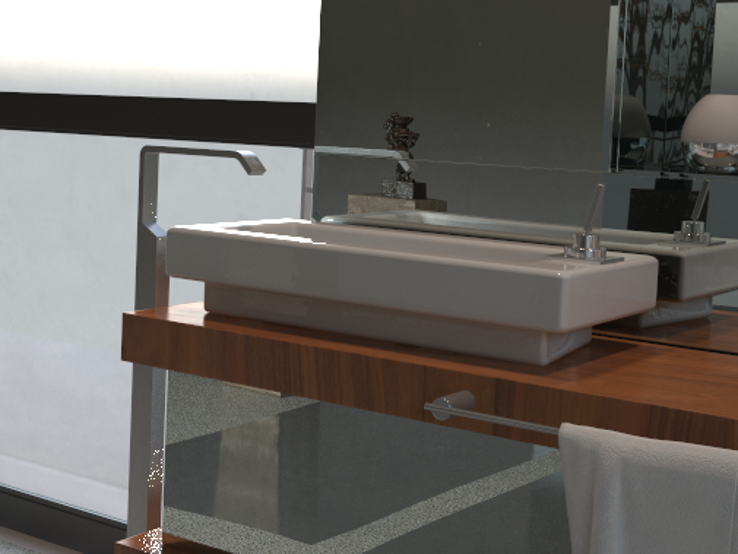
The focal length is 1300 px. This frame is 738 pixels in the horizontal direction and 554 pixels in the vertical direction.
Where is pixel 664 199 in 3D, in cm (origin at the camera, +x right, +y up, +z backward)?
(48, 13, -215)

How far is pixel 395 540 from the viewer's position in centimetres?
199

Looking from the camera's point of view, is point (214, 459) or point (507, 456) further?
point (214, 459)

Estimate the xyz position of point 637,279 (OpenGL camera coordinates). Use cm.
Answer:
(41, 0, -203)

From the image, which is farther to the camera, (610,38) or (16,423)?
(16,423)

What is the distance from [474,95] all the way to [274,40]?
2.92m

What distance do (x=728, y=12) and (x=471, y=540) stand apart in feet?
3.41

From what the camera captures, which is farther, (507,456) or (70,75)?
(70,75)

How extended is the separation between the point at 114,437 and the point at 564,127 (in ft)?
21.4

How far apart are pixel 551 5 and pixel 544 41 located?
63 millimetres

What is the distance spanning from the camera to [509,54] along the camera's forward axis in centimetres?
226

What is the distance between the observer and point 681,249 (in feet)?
7.01

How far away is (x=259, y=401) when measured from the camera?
2.11 metres

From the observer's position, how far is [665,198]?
215 cm

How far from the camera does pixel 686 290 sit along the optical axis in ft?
7.02

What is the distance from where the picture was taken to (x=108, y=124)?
9.64ft

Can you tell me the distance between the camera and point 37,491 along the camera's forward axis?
7.88 metres

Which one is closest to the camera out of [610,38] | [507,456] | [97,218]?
[507,456]

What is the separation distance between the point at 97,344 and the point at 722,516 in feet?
13.6

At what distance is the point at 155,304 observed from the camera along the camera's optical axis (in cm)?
241

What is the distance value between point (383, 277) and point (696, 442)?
21.2 inches

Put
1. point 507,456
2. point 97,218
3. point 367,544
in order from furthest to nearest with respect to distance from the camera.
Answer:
point 97,218 → point 367,544 → point 507,456

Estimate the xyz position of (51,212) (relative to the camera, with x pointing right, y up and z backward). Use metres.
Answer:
(-1.38, 0.28, -5.57)
